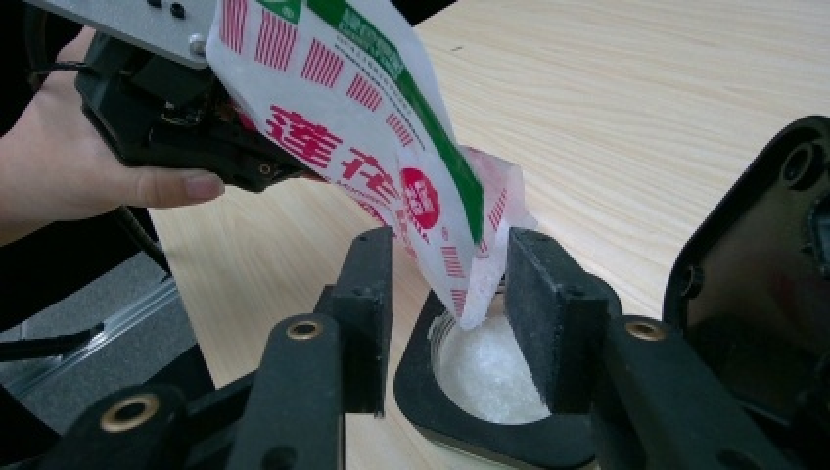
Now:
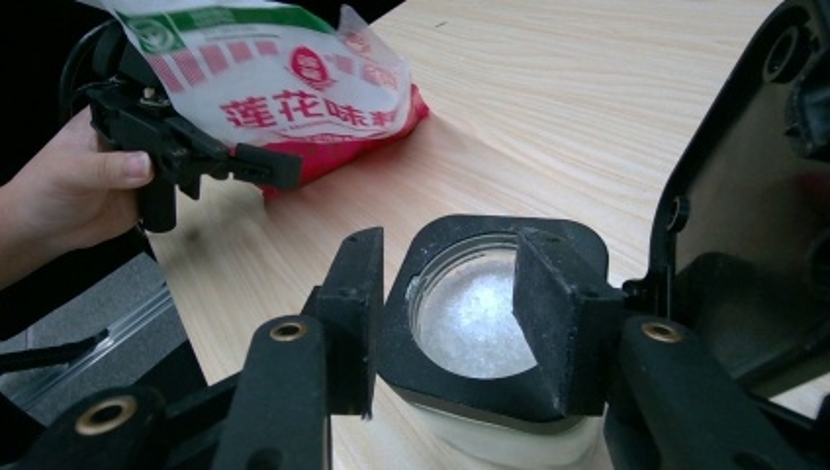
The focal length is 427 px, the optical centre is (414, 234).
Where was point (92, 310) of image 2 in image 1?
[89, 303]
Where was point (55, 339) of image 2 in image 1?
[50, 330]
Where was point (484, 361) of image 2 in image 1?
[500, 402]
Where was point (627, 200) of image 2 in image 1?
[635, 241]
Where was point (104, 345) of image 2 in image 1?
[99, 339]
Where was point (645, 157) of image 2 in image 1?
[652, 199]
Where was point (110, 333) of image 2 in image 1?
[106, 328]
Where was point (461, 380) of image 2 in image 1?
[479, 424]
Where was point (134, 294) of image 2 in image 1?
[131, 289]
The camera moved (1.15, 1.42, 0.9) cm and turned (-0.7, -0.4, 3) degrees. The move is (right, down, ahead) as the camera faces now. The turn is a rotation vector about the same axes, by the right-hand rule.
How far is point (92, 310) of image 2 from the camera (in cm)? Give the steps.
Match in image 1: (89, 303)
Lens distortion: small
Corrected for the turn = (89, 303) rotated by (0.7, 0.4, -3) degrees = (98, 314)
Parallax in x = 98 − 92 = 6 px, too small to triangulate
Depth by eye ≈ 134.2 cm
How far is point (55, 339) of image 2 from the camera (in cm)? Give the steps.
Match in image 1: (50, 330)
Lens distortion: small
Corrected for the turn = (50, 330) rotated by (0.7, 0.4, -3) degrees = (61, 343)
Parallax in x = 61 − 55 = 6 px, too small to triangulate
Depth by eye ≈ 130.1 cm
